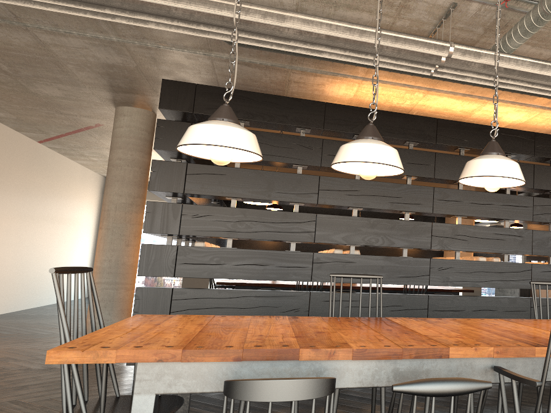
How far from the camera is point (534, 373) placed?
1.91m

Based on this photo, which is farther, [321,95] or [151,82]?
[151,82]

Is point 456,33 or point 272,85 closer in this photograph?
point 456,33

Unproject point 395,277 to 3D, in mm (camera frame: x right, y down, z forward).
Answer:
(1207, 742, 5221)

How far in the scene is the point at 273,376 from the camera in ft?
6.26

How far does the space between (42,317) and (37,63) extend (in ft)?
17.1

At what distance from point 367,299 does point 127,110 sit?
4555mm

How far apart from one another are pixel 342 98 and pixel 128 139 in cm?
313

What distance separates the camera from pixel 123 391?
4.78 metres

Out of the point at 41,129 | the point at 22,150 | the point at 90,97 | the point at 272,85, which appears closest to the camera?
the point at 272,85

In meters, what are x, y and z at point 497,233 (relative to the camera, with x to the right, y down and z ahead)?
(2.39, 0.31, 5.28)

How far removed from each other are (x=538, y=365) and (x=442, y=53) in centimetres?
254

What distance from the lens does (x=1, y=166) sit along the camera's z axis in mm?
10202

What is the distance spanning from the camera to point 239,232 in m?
5.26

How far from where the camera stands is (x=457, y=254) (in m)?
5.38

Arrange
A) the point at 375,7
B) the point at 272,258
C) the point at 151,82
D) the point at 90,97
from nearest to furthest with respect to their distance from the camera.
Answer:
the point at 375,7 < the point at 272,258 < the point at 151,82 < the point at 90,97

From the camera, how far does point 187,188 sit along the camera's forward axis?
5291 mm

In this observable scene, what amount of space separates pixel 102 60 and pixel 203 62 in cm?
110

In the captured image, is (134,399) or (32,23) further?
(32,23)

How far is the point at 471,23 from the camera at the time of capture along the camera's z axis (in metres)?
3.91

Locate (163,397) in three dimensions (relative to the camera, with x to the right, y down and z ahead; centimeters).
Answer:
(-46, 85, 258)

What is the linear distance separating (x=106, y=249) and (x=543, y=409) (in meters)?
5.93

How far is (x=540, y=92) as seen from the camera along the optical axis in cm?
415
